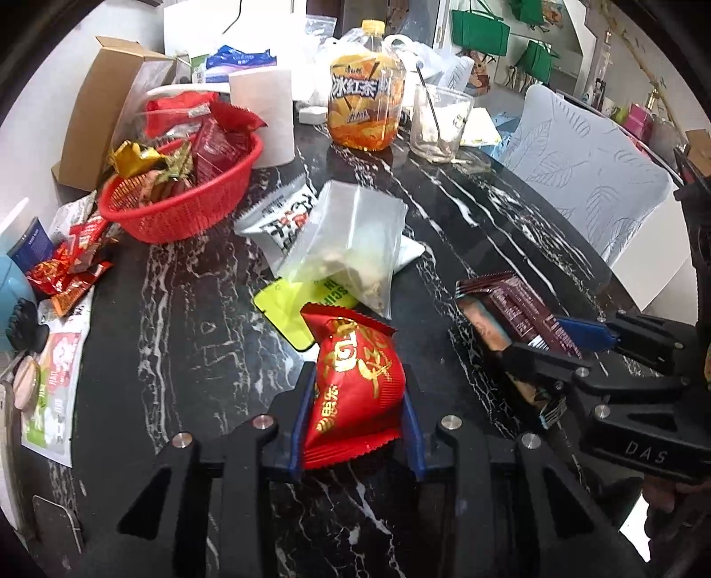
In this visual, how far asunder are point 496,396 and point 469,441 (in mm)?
101

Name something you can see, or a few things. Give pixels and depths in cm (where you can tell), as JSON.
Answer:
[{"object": "paper roll", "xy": [267, 116], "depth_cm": 24.7}, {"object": "spoon", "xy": [438, 125], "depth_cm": 30.4}, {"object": "red basket", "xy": [178, 205], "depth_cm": 15.8}, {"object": "black marble table", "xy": [178, 338], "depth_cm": 15.5}, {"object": "cardboard box", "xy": [102, 102]}, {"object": "white chair", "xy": [587, 178]}]

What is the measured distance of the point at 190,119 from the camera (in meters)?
0.313

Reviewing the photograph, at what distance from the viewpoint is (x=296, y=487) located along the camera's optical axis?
0.112 metres

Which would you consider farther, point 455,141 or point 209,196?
point 455,141

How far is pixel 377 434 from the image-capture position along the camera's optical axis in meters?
0.098

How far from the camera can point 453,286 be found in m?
0.201

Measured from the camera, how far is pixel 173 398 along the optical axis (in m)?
0.131

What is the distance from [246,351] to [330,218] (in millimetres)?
97

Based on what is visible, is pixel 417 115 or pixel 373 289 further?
pixel 417 115

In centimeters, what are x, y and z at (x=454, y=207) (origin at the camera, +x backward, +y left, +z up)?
(-27.2, -11.0, 10.1)

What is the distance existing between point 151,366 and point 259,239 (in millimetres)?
116

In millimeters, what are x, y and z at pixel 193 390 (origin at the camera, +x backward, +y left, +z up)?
(-136, 95, -53)

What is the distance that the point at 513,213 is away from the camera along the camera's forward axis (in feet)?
0.936

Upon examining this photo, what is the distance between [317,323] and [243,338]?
70mm

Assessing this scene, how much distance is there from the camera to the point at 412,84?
0.400 metres

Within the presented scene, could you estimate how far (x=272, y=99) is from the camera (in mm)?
233

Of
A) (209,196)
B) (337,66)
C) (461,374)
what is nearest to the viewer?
(461,374)
